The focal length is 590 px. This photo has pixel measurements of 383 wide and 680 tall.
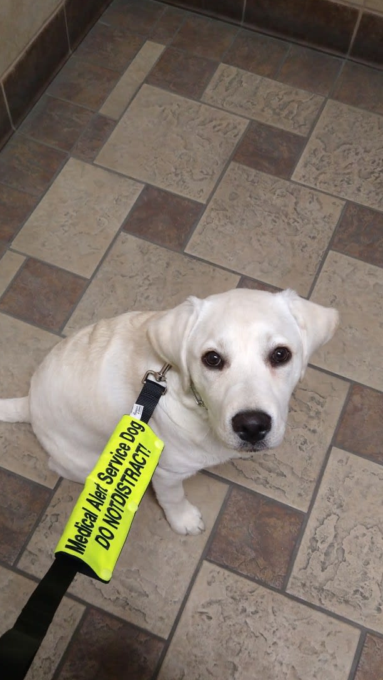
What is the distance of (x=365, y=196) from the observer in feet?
9.39

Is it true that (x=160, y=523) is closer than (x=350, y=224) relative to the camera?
Yes

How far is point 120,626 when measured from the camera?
6.34 ft

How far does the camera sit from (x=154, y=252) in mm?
2653

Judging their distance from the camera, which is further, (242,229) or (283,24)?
(283,24)

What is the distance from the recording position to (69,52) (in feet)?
10.5

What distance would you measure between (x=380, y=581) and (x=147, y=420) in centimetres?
118

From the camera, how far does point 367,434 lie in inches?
90.0

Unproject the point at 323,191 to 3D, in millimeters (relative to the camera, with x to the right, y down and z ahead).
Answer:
(636, -711, 2866)

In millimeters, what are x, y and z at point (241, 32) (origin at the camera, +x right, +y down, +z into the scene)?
(279, -1718, 3371)

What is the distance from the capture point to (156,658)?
1.89 metres

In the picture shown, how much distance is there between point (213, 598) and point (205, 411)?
819 millimetres

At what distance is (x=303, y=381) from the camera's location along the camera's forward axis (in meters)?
2.36

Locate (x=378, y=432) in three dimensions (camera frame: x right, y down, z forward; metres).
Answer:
(0.73, 0.36, 2.29)

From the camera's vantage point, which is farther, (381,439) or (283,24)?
(283,24)

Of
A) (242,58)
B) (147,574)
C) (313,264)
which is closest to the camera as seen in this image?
(147,574)

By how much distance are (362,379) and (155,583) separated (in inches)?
44.9

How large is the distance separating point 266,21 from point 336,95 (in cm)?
60

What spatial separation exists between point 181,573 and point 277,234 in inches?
61.1

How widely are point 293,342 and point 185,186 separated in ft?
5.21

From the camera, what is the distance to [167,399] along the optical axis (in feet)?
5.20

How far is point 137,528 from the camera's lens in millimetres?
2087

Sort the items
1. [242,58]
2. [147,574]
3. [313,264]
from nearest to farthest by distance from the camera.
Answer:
[147,574] < [313,264] < [242,58]
